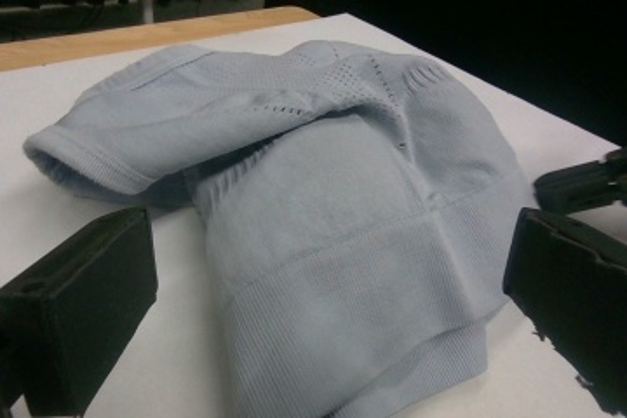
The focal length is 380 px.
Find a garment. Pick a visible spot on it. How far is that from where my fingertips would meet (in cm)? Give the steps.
Where the fingertips would meet: pixel (326, 234), depth ~ 11.4 cm
Garment: pixel (333, 152), depth ~ 17.9 cm
Ahead = object depth - fingertip depth = 17.9 - 11.4 = 6.5 cm
Right of the fingertips ~ 0.9 cm
Down from the fingertips ~ -3.5 cm
Straight-line distance = sqrt(ahead**2 + right**2 + down**2) = sqrt(6.5**2 + 0.9**2 + (-3.5)**2) = 7.4 cm
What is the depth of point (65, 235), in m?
0.199
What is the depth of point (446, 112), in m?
0.219
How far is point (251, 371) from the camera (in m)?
0.137
